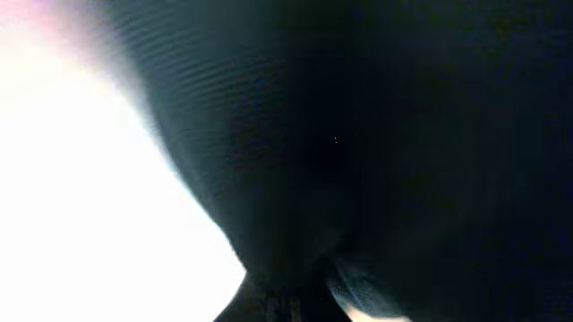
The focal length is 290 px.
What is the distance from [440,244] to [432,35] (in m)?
0.066

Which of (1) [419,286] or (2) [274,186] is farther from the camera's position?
(1) [419,286]

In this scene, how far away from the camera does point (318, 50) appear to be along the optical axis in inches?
2.73

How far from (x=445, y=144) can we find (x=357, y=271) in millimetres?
53

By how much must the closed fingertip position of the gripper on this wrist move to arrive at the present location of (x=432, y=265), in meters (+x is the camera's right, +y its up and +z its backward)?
(0.052, -0.002, -0.005)

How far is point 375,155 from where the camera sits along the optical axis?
0.267 ft

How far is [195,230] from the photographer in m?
0.111

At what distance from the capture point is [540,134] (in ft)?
0.245

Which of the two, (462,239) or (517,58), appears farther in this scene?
(462,239)

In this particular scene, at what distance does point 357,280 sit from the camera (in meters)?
0.104

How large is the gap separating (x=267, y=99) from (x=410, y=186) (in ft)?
0.160

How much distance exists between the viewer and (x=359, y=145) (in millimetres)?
80

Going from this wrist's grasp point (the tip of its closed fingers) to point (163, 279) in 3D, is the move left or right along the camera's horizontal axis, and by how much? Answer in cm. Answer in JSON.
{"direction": "left", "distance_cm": 5.5}

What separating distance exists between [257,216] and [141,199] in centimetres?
5.3

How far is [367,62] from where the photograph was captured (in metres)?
0.070

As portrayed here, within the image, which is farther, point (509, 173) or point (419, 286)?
point (419, 286)

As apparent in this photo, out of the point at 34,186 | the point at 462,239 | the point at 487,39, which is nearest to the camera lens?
the point at 487,39

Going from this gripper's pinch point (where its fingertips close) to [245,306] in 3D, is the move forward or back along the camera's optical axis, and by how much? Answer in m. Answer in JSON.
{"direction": "back", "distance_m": 0.037}

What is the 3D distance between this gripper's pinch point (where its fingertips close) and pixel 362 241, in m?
0.027

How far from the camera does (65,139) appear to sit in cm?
9.8

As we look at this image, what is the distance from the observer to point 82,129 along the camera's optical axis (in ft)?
0.311

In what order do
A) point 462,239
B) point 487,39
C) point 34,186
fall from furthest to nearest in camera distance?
point 34,186, point 462,239, point 487,39

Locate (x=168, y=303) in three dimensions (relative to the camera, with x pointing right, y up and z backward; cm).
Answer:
(-5.6, -7.1, -14.2)

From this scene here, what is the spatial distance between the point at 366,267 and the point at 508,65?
7.3cm

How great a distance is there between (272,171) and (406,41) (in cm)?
4.6

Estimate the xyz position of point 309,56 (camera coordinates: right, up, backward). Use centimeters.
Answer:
(0.6, 2.5, -7.0)

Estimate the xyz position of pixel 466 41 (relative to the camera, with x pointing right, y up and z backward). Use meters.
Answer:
(0.042, 0.027, -0.065)
